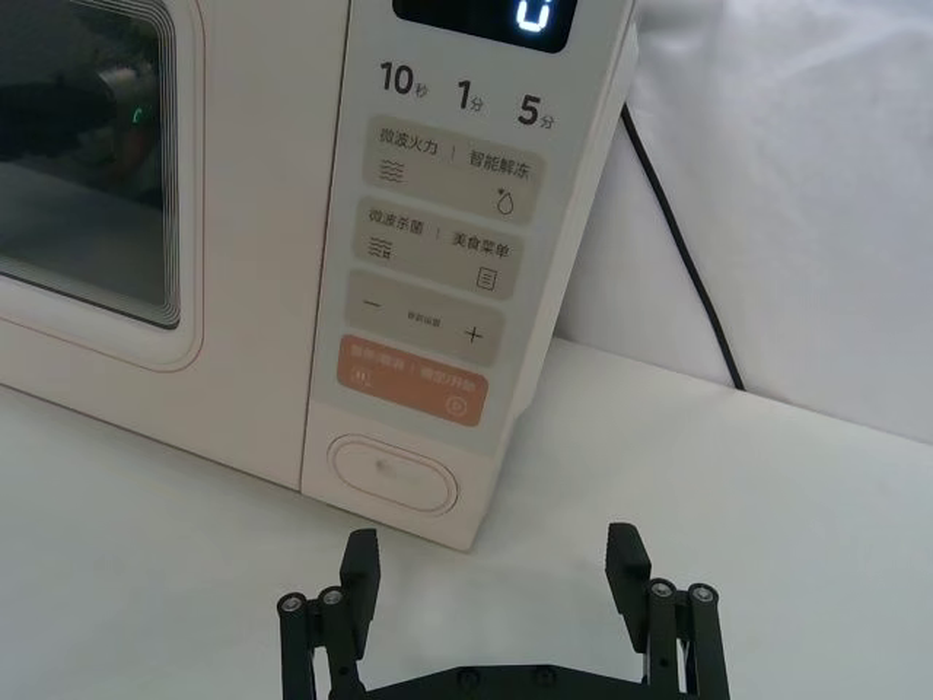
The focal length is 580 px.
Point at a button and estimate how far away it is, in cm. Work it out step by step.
Location: (391, 476)
Edges: (329, 451), (457, 498)
Span in pixels = √((457 − 329)² + (498 − 451)²) = 136 px
True span ≈ 5.7 cm
Distance = focal length × true span ÷ span in pixels = 580 × 5.7 ÷ 136 = 24.3 cm
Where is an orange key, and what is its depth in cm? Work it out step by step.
Location: (411, 379)
Edges: (339, 357), (483, 403)
Span in pixels = √((483 − 339)² + (403 − 357)²) = 151 px
True span ≈ 5.9 cm
Distance = focal length × true span ÷ span in pixels = 580 × 5.9 ÷ 151 = 22.7 cm
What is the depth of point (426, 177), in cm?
18.6
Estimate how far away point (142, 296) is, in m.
0.24
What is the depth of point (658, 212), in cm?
45.9
